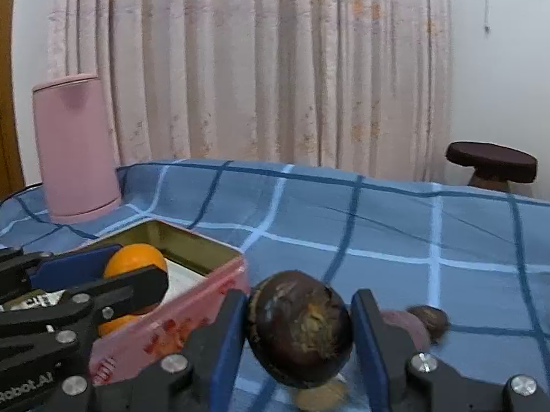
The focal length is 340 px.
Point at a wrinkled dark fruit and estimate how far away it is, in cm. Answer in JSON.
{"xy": [300, 328], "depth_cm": 10.5}
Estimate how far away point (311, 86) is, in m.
1.440
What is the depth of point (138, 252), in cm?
16.2
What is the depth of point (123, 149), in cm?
107.0
